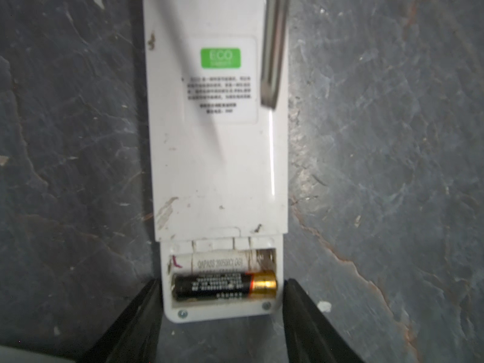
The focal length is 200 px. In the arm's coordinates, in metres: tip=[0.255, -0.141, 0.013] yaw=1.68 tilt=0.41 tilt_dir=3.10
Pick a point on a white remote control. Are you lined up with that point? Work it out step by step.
White remote control: pixel (217, 157)
Where the gripper would land: (220, 293)
Gap right in the image ≈ -0.002 m
Gap up in the image ≈ 0.058 m
Image right, in the arm's axes = (cos(yaw), sin(yaw)) = (cos(1.68), sin(1.68)) = (-0.109, 0.994)
Image up, in the arm's axes = (-sin(yaw), cos(yaw)) = (-0.994, -0.109)
Move = gap right × image right + gap up × image up = -0.002 × (-0.109, 0.994) + 0.058 × (-0.994, -0.109) = (-0.057, -0.008) m
New position = tip + move = (0.255, -0.141) + (-0.057, -0.008) = (0.198, -0.149) m
Distance to move = √((-0.057)² + (-0.008)²) = 0.058 m
Lined up (within 0.02 m)? 0.058 ≥ 0.02, so no
